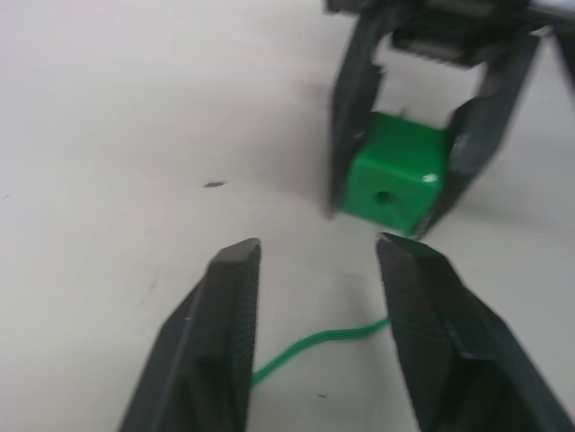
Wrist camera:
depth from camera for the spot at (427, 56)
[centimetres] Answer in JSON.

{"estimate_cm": 13.5}

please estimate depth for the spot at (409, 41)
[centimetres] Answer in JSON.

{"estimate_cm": 13.3}

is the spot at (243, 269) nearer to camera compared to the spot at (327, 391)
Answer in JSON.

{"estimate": true}

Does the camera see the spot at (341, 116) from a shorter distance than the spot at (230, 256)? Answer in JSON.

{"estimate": false}

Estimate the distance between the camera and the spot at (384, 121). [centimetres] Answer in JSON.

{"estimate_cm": 12.8}

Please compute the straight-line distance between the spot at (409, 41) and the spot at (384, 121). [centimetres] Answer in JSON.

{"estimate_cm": 3.4}

